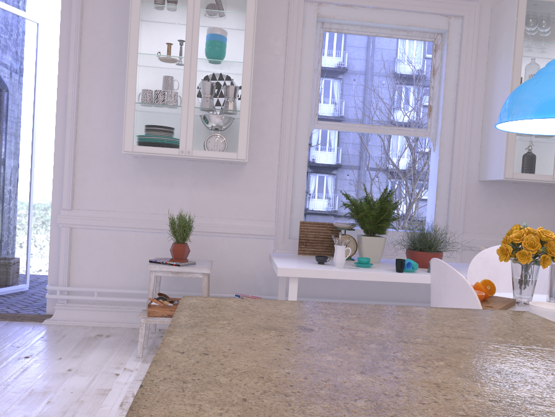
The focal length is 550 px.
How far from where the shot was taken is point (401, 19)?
4.17 m

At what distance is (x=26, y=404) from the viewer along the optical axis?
2.52 meters

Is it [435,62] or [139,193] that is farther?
[435,62]

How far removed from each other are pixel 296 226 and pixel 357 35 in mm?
1557

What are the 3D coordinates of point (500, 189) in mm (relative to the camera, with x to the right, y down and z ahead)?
(1733, -144, 4243)

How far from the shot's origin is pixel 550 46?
151 inches

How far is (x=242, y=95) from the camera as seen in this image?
367 centimetres

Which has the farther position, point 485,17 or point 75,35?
point 485,17

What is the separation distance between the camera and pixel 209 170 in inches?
160

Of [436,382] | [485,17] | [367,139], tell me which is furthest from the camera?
[367,139]

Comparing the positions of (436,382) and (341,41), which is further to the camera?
(341,41)

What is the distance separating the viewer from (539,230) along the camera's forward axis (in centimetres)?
223

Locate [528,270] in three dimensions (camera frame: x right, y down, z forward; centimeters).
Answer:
(105, 26, 228)

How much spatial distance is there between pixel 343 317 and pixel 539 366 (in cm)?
30

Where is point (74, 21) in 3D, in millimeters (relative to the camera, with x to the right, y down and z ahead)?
(-1438, -1320, 3929)

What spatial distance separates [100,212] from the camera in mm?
3998

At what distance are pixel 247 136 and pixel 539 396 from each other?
10.6ft

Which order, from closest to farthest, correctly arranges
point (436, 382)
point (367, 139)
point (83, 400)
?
point (436, 382) → point (83, 400) → point (367, 139)

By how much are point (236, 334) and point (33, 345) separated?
3.12 meters

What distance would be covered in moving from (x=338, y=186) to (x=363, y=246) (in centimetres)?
399

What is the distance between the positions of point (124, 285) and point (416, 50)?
2.86 m

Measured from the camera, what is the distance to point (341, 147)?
7.51m

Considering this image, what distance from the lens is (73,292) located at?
4008mm
